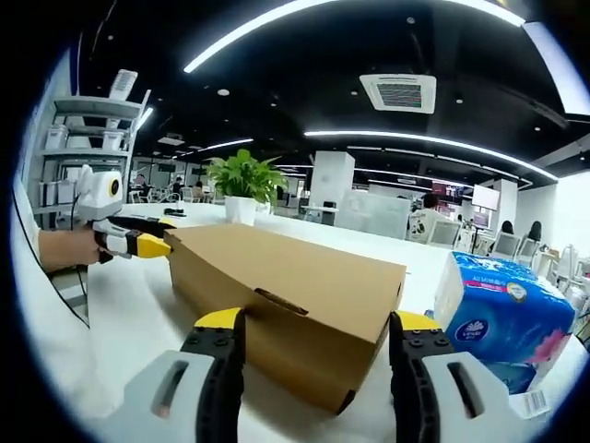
The camera sees pixel column 381, row 368 at a depth of fifteen centimetres.
Looking at pixel column 208, row 110 and pixel column 442, row 89, the one further back is pixel column 208, row 110.
The estimated depth of pixel column 312, row 256 from the camera is nineteen centimetres.
Measured from the camera, pixel column 241, row 102 sits behind pixel column 423, row 108 by ninety centimetres.
Measured point to point, pixel column 381, row 368 and pixel column 310, row 177 are five hundred fifty-five centimetres apart.
The camera's distance to pixel column 310, row 177 comes out to five hundred forty-nine centimetres.
The straight-line distance between pixel column 442, row 89 and pixel column 423, row 108 is forty-five centimetres.
